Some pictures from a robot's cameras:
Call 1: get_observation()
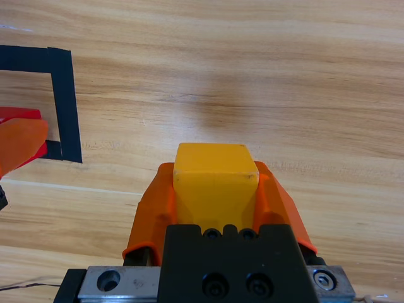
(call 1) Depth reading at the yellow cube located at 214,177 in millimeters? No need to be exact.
115 mm
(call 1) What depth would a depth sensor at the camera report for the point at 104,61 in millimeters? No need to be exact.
205 mm
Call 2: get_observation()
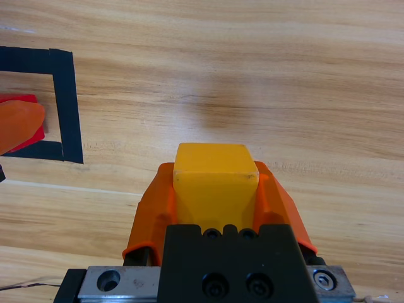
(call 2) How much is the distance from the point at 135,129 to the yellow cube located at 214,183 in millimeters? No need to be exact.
135 mm
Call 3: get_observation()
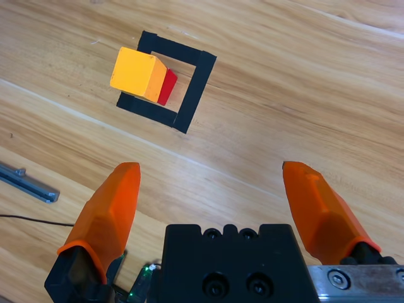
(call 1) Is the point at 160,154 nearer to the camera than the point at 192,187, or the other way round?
The point at 192,187
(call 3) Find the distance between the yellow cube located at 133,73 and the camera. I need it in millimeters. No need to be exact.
238 mm
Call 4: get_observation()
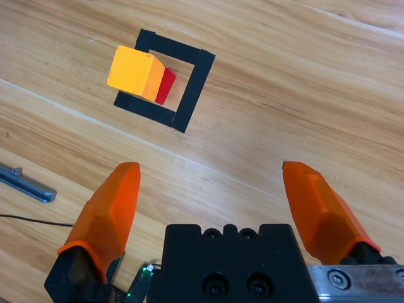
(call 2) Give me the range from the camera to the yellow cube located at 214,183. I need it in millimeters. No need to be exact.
116 mm
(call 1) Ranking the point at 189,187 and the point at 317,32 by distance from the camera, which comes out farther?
The point at 317,32
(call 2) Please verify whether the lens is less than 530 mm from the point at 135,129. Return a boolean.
True
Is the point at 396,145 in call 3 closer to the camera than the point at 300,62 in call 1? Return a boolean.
False
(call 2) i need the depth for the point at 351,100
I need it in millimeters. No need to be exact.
205 mm
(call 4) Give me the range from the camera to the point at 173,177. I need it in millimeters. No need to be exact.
317 mm
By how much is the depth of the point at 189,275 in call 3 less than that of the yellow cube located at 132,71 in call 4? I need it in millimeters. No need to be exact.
167 mm
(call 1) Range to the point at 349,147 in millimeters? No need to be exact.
220 mm
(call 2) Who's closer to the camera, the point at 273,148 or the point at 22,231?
The point at 273,148
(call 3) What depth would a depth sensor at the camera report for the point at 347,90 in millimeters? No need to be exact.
282 mm
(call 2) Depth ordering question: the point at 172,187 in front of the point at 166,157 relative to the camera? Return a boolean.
True
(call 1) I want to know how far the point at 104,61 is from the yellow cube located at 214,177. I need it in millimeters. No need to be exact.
154 mm
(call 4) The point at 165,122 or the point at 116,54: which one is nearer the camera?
The point at 116,54
